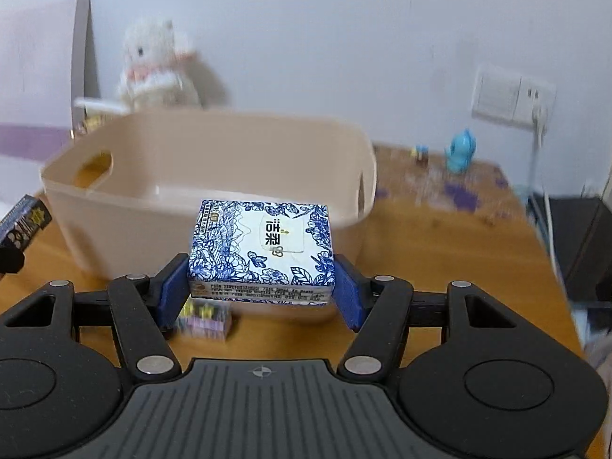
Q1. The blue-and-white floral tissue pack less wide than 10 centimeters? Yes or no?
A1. Yes

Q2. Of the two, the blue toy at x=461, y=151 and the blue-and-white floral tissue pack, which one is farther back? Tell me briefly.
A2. It's the blue toy.

